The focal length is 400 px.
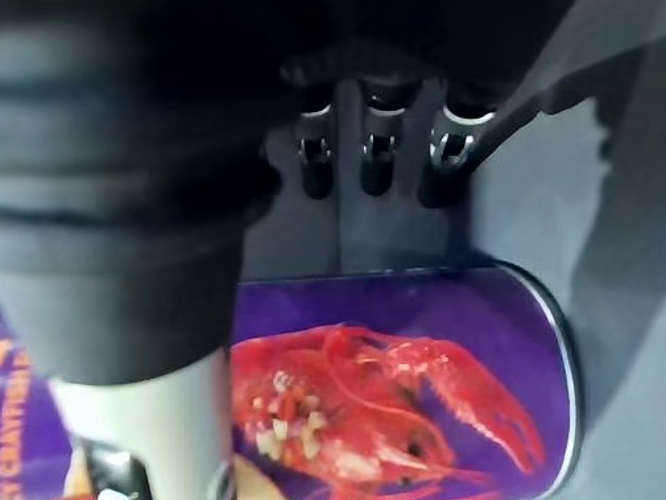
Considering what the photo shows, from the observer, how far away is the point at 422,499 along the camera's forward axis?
98mm

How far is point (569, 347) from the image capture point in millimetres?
121

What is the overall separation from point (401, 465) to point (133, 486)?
6.0 centimetres

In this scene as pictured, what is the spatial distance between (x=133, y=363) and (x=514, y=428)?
0.314 ft

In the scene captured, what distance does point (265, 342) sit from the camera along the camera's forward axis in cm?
9.4

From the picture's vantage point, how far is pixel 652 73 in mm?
93

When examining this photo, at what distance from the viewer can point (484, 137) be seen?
0.483 feet

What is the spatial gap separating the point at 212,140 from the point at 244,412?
0.064 meters

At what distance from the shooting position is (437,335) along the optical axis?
10.8cm

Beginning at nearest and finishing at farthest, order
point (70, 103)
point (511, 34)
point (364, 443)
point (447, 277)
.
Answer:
point (70, 103) → point (511, 34) → point (364, 443) → point (447, 277)

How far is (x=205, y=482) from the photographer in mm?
70

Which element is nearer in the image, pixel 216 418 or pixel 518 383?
pixel 216 418

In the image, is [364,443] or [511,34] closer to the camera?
[511,34]

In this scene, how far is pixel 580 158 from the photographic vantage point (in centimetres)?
11.0

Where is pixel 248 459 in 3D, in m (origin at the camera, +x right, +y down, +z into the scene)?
(-0.019, 0.047, 0.086)

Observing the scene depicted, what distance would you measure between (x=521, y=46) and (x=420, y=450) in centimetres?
8.7

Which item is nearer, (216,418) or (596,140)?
(216,418)

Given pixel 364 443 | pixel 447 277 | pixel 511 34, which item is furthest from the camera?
pixel 447 277

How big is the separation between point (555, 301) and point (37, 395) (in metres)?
0.139

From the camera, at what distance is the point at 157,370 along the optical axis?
0.190 ft

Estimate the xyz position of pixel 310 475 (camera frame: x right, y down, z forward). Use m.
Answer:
(-0.005, 0.052, 0.089)

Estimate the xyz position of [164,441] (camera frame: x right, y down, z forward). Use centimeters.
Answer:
(-2.8, 3.2, 6.3)

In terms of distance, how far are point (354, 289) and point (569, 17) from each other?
9.0 centimetres
